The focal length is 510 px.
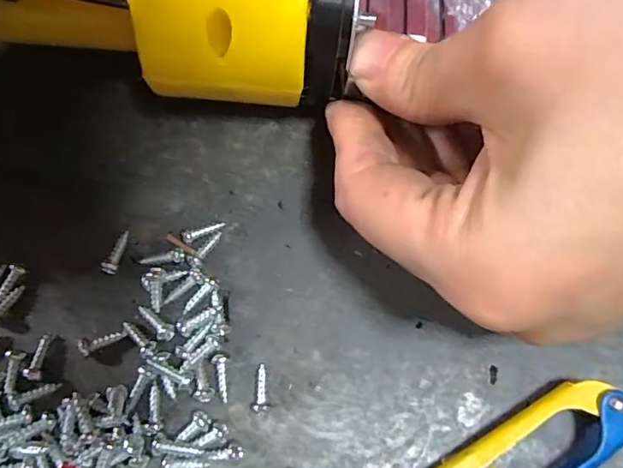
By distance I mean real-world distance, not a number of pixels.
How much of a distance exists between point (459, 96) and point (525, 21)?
0.072ft

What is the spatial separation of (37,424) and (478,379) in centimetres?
12.3

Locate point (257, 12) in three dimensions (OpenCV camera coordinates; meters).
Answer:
(-0.015, -0.059, 0.137)

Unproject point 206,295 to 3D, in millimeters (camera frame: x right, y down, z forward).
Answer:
(-32, 18, 154)

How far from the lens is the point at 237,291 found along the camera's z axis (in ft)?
0.513

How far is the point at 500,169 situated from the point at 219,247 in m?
0.089

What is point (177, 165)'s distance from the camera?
0.172 m

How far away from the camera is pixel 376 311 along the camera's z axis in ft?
0.506

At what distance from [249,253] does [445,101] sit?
7.4cm

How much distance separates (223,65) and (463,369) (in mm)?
110

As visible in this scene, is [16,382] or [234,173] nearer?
[16,382]

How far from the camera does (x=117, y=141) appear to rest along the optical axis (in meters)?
0.181

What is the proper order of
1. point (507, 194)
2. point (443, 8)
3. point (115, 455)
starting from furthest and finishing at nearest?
1. point (443, 8)
2. point (115, 455)
3. point (507, 194)

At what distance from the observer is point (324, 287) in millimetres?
157

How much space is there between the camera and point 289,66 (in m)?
0.146

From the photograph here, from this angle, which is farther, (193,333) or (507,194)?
(193,333)

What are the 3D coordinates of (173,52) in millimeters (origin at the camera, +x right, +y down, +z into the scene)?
(-39, -51, 142)

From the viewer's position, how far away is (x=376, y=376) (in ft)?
0.481

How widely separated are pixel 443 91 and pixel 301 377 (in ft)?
0.281

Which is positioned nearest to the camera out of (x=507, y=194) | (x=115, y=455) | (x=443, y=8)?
(x=507, y=194)

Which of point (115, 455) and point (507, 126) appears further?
point (115, 455)

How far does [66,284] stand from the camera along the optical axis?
0.156m

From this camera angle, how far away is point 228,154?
6.82 inches
